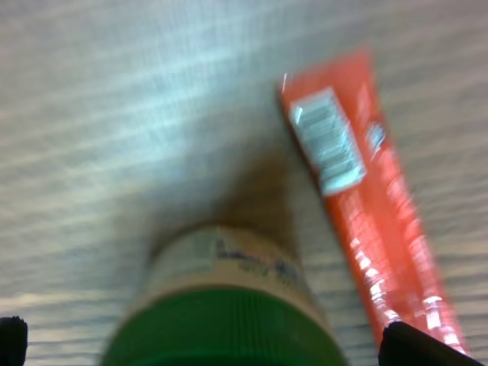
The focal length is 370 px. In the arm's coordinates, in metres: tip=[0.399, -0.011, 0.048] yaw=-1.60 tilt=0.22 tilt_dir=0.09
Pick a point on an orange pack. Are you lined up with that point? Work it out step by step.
Orange pack: at (331, 108)
Where the gripper would land: (204, 339)
Gap right in the image ≈ 0.041 m
Gap up in the image ≈ 0.060 m
Image right, in the arm's axes = (cos(yaw), sin(yaw)) = (cos(-1.60), sin(-1.60)) = (-0.029, -1.000)
Image up, in the arm's axes = (-sin(yaw), cos(yaw)) = (1.000, -0.029)
Move = gap right · image right + gap up · image up = 0.041 · (-0.029, -1.000) + 0.060 · (1.000, -0.029) = (0.059, -0.043) m
New position = tip + move = (0.399, -0.011) + (0.059, -0.043) = (0.458, -0.054) m
Distance to move = √(0.059² + (-0.043)²) = 0.073 m
Lined up (within 0.02 m)? 0.073 ≥ 0.02, so no
